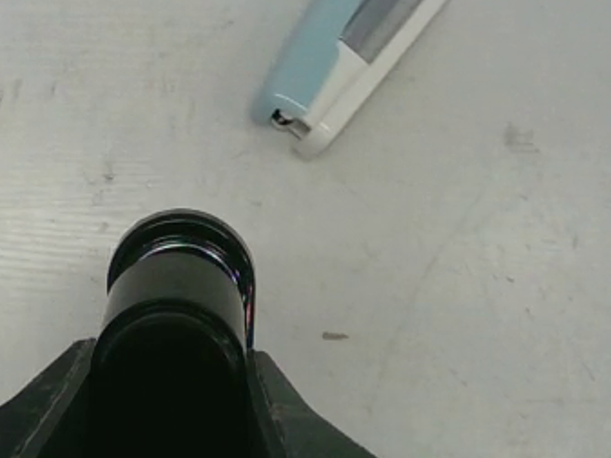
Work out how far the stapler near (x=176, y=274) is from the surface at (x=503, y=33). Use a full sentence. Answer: The actual distance between the stapler near (x=176, y=274) and the surface at (x=503, y=33) is close to 27.2 centimetres.
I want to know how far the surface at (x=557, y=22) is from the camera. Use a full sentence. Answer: The range from the camera to the surface at (x=557, y=22) is 36.9 centimetres.
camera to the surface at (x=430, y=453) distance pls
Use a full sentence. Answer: The depth of the surface at (x=430, y=453) is 33.7 centimetres.
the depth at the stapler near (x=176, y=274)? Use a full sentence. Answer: Relative to the camera, the stapler near (x=176, y=274) sits at a depth of 13.6 centimetres.
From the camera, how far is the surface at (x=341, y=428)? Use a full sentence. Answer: The camera's distance to the surface at (x=341, y=428) comes out to 32.6 centimetres.
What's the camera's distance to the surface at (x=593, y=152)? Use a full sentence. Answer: Looking through the camera, the surface at (x=593, y=152) is about 37.0 centimetres away.
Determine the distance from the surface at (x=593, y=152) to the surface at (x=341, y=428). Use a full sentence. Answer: Measured in 3D, the distance from the surface at (x=593, y=152) to the surface at (x=341, y=428) is 18.0 centimetres.
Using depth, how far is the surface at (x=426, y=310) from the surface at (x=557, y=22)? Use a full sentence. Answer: As the crow flies, the surface at (x=426, y=310) to the surface at (x=557, y=22) is 15.3 centimetres.
